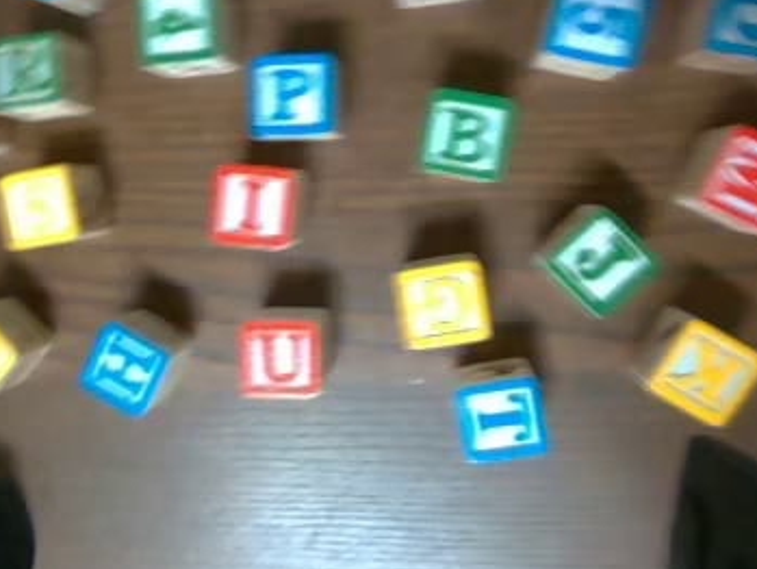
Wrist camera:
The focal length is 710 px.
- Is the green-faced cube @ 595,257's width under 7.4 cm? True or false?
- True.
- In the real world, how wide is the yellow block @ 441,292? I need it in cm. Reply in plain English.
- 3.2 cm
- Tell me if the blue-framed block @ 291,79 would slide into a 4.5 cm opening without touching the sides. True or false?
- True.
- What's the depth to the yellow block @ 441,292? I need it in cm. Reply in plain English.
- Estimated at 26.3 cm.
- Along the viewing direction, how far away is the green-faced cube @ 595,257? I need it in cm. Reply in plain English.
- That's 25.4 cm.
